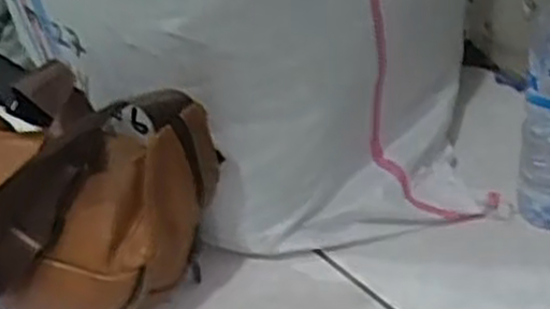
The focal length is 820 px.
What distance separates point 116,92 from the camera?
0.69m

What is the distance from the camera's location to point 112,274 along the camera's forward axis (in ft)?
1.98

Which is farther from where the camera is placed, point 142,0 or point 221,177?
point 221,177

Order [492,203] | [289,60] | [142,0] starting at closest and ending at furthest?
[142,0] → [289,60] → [492,203]

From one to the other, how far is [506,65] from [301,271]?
0.35 meters

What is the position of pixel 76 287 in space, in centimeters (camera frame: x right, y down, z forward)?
(-14.0, 9.3, 61.7)

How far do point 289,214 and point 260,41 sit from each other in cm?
15.9

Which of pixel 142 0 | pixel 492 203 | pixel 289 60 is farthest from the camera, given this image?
pixel 492 203

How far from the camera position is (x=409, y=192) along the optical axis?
0.71 metres

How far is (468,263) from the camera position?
26.60 inches

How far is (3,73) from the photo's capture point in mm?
708

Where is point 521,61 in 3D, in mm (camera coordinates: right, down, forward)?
(269, -100, 863)

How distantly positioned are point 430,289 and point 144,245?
228 millimetres

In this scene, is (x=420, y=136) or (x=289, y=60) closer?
(x=289, y=60)

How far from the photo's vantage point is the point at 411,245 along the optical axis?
2.292ft

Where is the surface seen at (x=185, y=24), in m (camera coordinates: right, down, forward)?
(-0.062, -0.092, 0.577)

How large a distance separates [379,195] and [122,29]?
25.7 centimetres

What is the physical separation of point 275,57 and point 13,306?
28.0 cm

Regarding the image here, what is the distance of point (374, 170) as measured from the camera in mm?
695

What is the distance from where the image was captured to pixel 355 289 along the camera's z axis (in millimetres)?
670

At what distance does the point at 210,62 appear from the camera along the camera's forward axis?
1.987ft

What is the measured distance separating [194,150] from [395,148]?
0.23 meters

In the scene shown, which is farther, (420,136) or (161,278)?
(420,136)
